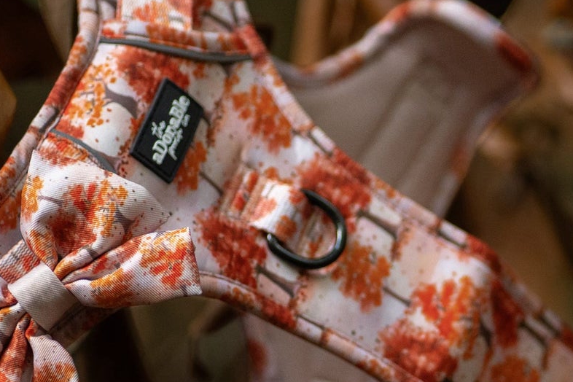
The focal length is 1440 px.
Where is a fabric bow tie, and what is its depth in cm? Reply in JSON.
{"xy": [44, 297], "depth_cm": 39.9}
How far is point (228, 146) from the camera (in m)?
0.45
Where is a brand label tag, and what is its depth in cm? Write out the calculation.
Pixel: (167, 130)
Opposite edges: (155, 173), (179, 88)
Apparent size = sqrt((179 - 155)**2 + (173 - 88)**2) = 88 px
Real size ~ 2.7 cm
Depth = focal length * real size / apparent size = 1440 * 2.7 / 88 = 44.2 cm
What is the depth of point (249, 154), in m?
0.46
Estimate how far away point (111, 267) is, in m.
0.41
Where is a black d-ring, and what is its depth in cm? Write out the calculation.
Pixel: (313, 260)
Opposite edges: (289, 263), (339, 211)
Apparent size = sqrt((339 - 289)**2 + (263 - 211)**2) = 72 px
Real size ~ 2.2 cm
Depth = focal length * real size / apparent size = 1440 * 2.2 / 72 = 44.0 cm
